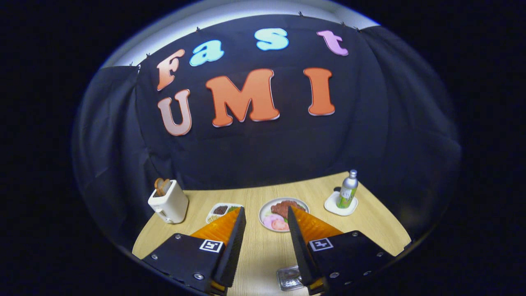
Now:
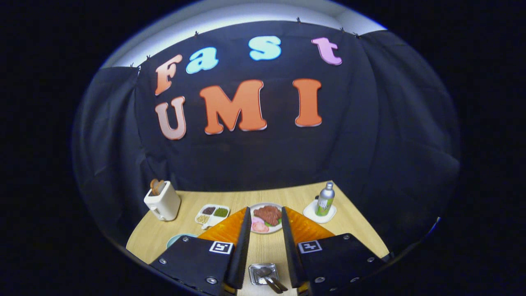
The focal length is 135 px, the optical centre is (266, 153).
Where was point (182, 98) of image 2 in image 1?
[187, 90]
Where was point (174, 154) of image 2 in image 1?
[179, 151]
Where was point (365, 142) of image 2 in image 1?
[377, 132]
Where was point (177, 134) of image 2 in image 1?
[182, 129]
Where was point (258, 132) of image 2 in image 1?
[270, 122]
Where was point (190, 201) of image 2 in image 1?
[199, 200]
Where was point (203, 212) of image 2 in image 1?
[214, 212]
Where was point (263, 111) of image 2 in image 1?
[274, 100]
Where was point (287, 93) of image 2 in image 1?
[298, 83]
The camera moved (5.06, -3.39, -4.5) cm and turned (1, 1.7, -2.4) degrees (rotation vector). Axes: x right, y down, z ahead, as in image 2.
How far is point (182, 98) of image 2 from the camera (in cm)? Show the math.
Match in image 1: (187, 90)
Lens distortion: too large to triangulate
Depth: about 62.9 cm
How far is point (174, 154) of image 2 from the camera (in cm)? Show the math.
Match in image 1: (179, 151)
Lens distortion: too large to triangulate
Depth: about 80.1 cm
